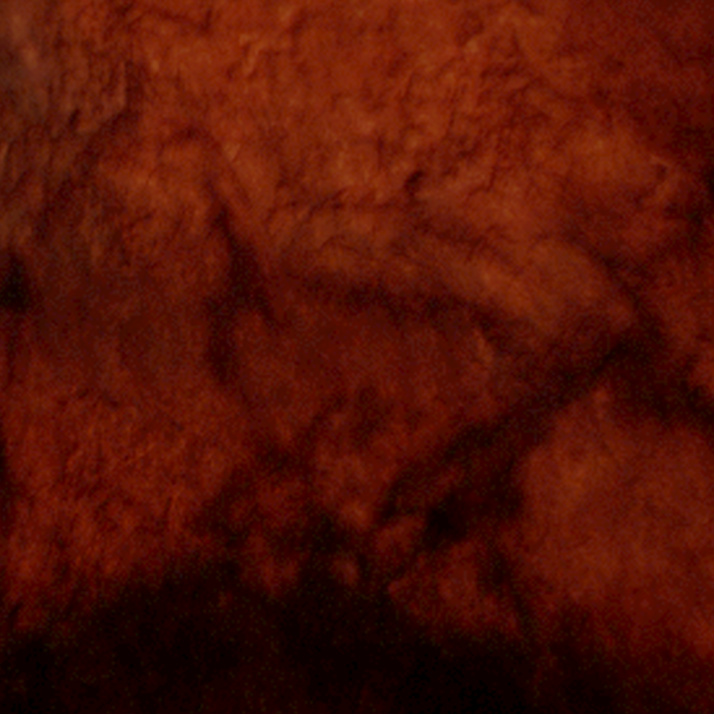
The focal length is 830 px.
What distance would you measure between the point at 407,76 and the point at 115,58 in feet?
2.41

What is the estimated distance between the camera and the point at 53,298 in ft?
6.82

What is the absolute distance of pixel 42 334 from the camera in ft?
6.86

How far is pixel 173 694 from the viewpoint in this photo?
6.01 feet

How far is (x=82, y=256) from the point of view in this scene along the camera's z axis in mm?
2040

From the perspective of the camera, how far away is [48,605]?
1.99 m

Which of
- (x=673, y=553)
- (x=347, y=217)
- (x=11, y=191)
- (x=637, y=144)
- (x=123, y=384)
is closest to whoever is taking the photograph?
(x=673, y=553)

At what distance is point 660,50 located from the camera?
1641 mm

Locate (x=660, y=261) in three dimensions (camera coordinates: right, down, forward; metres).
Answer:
(0.52, -0.17, 1.56)

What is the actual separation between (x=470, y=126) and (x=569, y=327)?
44 cm

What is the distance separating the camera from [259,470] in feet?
6.06

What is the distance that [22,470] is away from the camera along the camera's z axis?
6.83 feet

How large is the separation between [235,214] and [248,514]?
26.6 inches

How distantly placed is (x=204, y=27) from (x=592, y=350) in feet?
3.66

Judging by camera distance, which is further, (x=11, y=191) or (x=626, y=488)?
(x=11, y=191)

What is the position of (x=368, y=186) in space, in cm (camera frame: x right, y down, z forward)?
(1, -36, 176)

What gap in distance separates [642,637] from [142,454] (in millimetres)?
1121

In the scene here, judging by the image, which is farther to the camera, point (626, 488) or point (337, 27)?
point (337, 27)

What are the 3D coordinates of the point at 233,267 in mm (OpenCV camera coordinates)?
(-291, -206, 1878)

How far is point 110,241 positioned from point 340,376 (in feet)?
2.29

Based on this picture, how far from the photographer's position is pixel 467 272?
5.50ft

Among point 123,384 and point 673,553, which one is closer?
point 673,553

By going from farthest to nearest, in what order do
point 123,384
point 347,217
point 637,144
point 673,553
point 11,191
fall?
point 11,191 → point 123,384 → point 347,217 → point 637,144 → point 673,553
